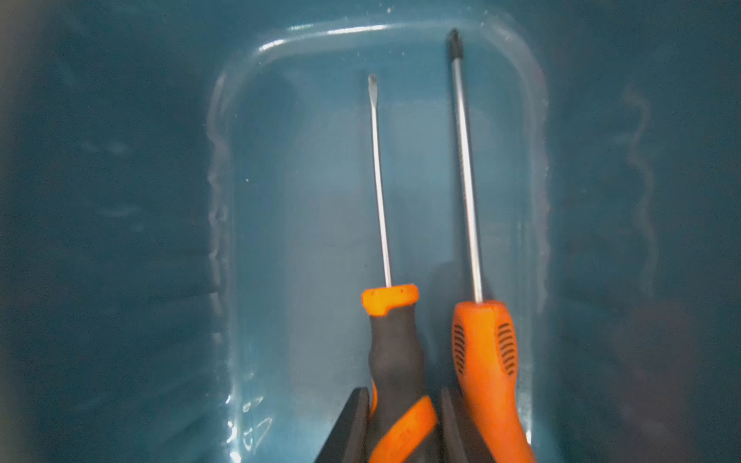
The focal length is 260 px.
Could you work out how far sideways the hand must move to line up with the dark teal plastic storage box at (305, 209)? Tell me briefly. Maybe 3.7 centimetres to the left.
So how far away from us is the dark teal plastic storage box at (305, 209) in this picture? Tell me briefly. 11.2 centimetres.
wrist view, how much up or down to line the jaws with the dark teal plastic storage box at (305, 209)? Tell me briefly. Moving 5.0 centimetres up aligns it.
